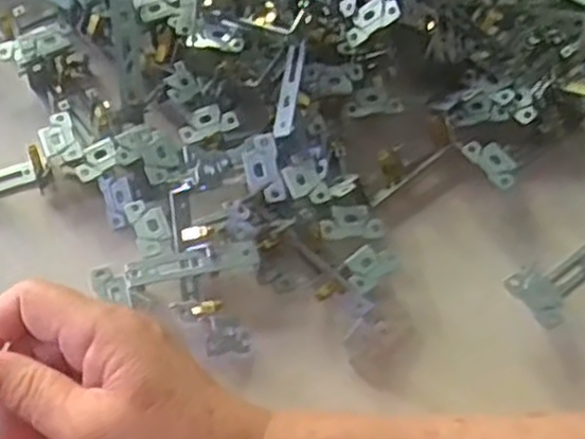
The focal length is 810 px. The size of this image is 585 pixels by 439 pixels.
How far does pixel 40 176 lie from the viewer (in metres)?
0.436

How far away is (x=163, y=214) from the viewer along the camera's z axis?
1.376 feet

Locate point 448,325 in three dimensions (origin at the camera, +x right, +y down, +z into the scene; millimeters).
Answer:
(82, 56, 435)

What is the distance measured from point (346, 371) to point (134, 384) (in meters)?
0.133

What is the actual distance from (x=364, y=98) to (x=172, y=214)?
0.429 ft

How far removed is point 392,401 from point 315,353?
4.5 centimetres

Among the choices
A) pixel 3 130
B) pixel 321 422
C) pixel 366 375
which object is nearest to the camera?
pixel 321 422

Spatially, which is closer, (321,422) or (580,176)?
(321,422)

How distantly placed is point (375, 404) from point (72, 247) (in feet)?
0.588

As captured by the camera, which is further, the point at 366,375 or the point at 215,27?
the point at 215,27

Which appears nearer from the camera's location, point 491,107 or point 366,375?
point 366,375

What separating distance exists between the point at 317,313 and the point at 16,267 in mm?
161

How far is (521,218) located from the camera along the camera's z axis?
47.2 centimetres

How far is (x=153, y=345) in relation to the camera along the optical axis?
332mm

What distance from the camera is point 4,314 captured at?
0.341 metres

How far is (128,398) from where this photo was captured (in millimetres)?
314

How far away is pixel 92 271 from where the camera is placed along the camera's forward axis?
42.1cm

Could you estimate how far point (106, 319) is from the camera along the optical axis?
332 millimetres

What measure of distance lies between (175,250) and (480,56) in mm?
216

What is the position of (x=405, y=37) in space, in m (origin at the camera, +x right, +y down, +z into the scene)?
(0.064, -0.104, 0.483)

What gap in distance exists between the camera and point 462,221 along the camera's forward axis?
1.522 feet

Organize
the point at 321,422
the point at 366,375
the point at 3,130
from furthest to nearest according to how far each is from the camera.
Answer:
the point at 3,130 → the point at 366,375 → the point at 321,422

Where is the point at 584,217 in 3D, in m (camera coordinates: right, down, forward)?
(0.163, 0.000, 0.476)
